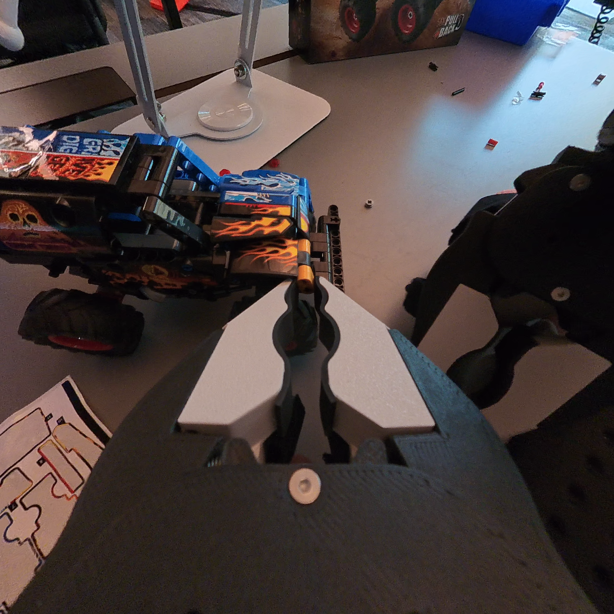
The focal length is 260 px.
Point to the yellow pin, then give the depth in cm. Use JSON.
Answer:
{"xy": [305, 269], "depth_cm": 12.7}

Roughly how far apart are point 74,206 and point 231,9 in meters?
3.457

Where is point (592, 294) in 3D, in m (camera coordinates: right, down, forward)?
(0.113, -0.005, 0.102)

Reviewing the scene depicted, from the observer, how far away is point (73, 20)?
0.865m

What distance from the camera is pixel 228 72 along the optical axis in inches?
13.88

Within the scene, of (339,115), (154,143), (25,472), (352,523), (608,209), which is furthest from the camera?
(339,115)

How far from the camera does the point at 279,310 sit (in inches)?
4.13

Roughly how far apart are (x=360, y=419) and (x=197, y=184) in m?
0.140

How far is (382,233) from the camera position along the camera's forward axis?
9.41 inches

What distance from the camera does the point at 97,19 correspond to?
877mm

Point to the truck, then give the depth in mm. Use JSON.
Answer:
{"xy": [159, 229], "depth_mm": 112}

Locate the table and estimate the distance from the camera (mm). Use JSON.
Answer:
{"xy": [415, 139], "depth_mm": 305}

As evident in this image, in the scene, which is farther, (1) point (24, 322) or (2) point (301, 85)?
(2) point (301, 85)

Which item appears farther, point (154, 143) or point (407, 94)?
point (407, 94)

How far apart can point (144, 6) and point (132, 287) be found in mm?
3596

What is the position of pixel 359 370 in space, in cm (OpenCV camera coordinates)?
(1.6, 1.9, 7.9)

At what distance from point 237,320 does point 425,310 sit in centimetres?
9.3

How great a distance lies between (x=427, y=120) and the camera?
324 millimetres

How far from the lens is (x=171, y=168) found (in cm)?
11.6

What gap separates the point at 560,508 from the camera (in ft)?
0.436
